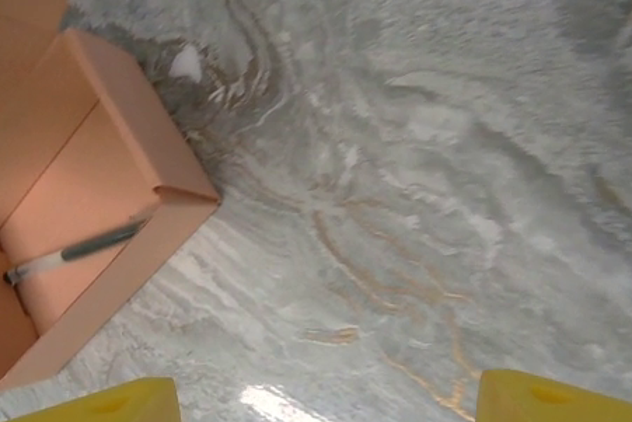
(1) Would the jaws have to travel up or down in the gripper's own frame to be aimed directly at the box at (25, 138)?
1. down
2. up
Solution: 1
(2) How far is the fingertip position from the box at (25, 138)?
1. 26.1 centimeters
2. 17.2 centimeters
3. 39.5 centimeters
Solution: 1
